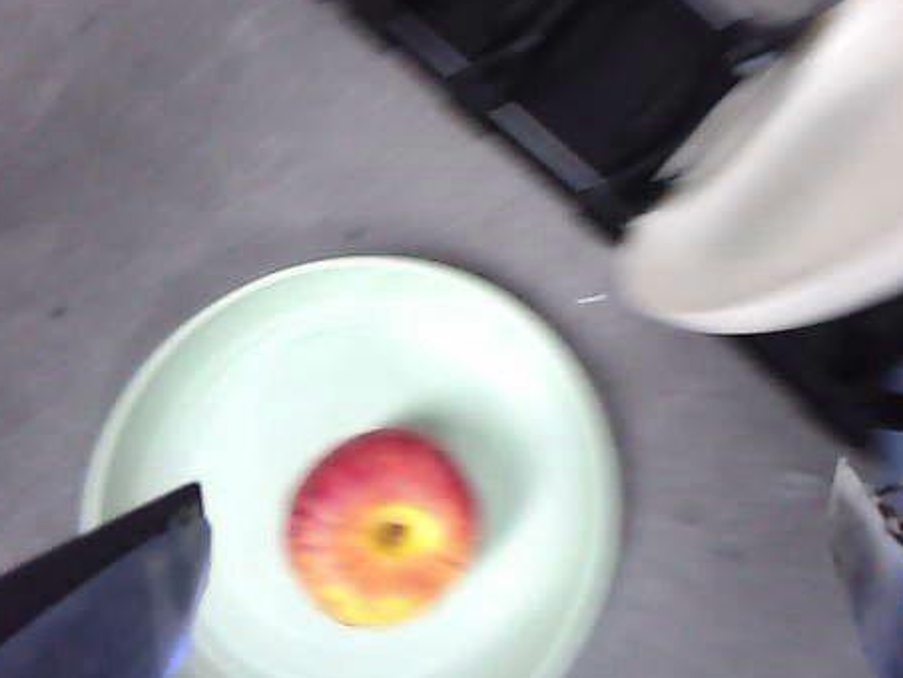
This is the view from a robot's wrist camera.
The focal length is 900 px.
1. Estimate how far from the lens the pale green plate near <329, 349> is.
375 mm.
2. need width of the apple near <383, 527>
63 mm.
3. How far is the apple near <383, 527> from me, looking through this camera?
309 mm.
